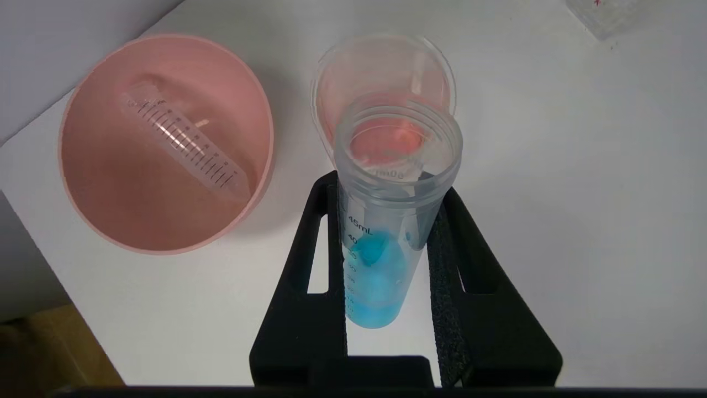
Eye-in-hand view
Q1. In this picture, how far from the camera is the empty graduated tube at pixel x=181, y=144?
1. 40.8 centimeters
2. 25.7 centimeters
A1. 2

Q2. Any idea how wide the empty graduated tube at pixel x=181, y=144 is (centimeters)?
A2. 2.7 centimeters.

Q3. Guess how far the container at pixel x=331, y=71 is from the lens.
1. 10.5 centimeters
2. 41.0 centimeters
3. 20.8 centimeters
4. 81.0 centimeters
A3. 3

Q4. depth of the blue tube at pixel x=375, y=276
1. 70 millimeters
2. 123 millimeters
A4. 2

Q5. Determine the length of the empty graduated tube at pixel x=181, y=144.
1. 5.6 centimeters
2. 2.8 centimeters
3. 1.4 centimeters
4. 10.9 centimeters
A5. 4

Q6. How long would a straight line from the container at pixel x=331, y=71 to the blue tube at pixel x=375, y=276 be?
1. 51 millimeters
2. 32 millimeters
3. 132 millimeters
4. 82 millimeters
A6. 3

